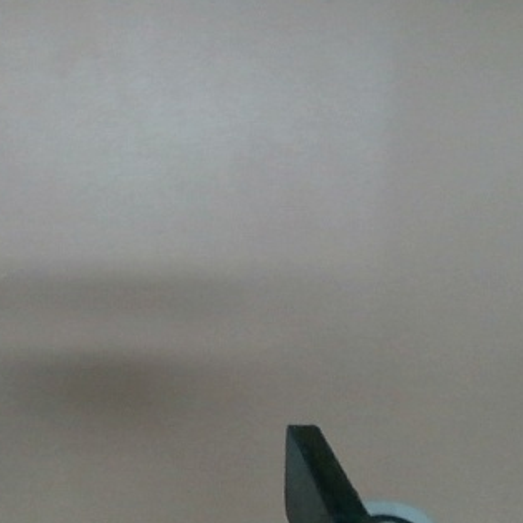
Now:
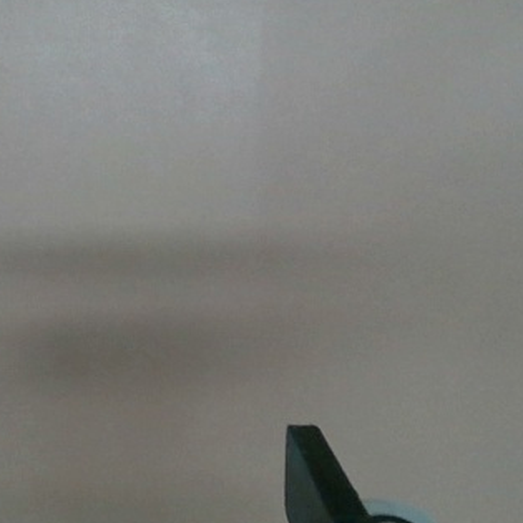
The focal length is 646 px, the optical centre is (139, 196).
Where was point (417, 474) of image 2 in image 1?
out of view
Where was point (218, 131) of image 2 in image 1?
[346, 263]
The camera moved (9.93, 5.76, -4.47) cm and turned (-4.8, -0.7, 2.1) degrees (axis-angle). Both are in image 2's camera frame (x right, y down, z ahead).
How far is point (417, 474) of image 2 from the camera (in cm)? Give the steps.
In image 1: out of view, so can't triangulate
Estimated depth ~ 56.4 cm
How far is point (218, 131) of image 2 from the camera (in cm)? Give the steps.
In image 1: (346, 263)
Lens distortion: small
Without the rotation = (346, 263) rotated by (4.8, 0.7, -2.1) degrees = (355, 201)
Shift in x = 355 - 218 = 137 px
Pixels from centre = 355 - 139 = 216 px
Depth = (focal length * move right - pixels from centre * move ahead) / shift = (646 * 9.93 - 216 * (-4.47)) / 137 = (6414.78 - (-965.52)) / 137 = 7380.3 / 137 = 53.9 cm
